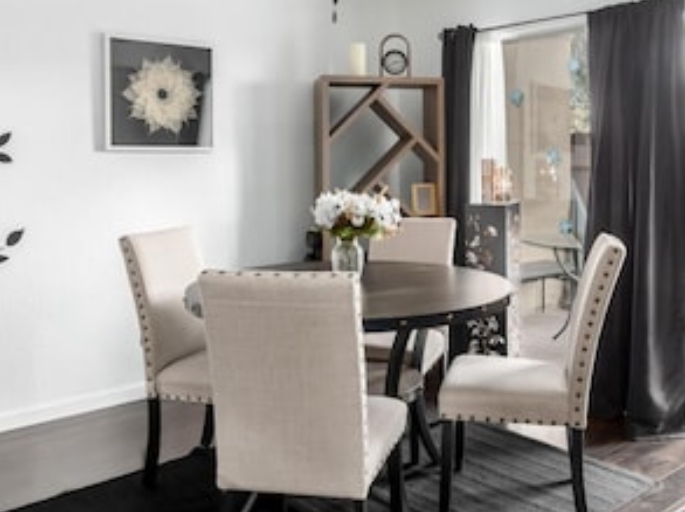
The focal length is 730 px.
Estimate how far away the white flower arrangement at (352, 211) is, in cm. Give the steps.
Endpoints: (312, 213), (403, 216)
True size: about 34.9 cm
Apparent size = sqrt((403 - 312)^2 + (216 - 213)^2) = 91 px
Distance from the camera = focal length * true size / apparent size = 730 * 34.9 / 91 = 280.0 cm
